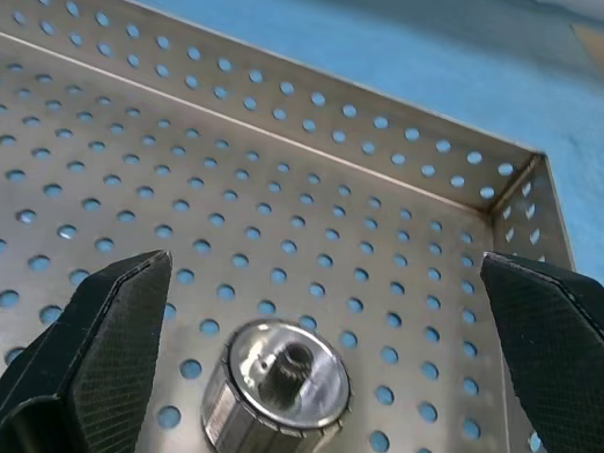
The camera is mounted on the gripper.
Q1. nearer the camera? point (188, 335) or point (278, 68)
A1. point (188, 335)

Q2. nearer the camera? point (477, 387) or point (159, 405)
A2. point (159, 405)

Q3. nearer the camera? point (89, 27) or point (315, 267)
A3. point (315, 267)

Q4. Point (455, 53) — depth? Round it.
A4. 35 centimetres

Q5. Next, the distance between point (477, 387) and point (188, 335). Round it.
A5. 10 centimetres

